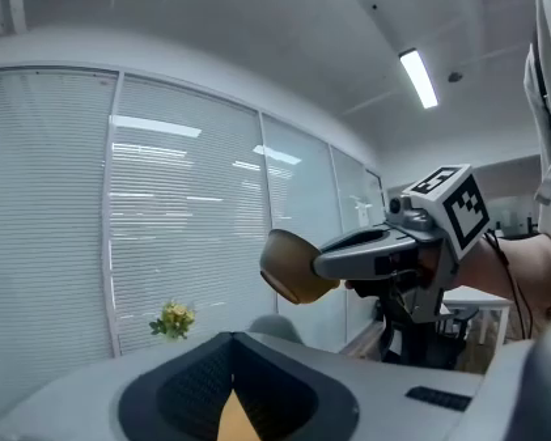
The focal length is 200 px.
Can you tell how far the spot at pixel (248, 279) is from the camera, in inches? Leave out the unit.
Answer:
49.5
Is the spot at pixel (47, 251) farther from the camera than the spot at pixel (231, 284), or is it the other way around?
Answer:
spot at pixel (231, 284)
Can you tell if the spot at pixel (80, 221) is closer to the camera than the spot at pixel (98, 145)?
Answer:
Yes
